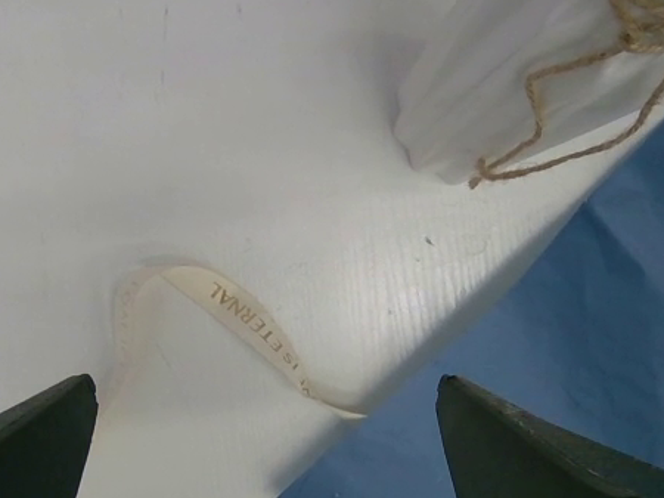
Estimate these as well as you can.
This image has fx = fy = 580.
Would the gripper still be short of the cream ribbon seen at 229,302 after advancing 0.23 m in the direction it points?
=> No.
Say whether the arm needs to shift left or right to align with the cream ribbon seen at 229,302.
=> Left.
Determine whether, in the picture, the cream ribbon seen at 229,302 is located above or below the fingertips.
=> Above.
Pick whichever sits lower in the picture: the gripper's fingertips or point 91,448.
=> Point 91,448.
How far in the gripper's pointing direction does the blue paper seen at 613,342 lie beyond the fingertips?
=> 14.1 cm.
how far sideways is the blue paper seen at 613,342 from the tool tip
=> Right: 22.0 cm.
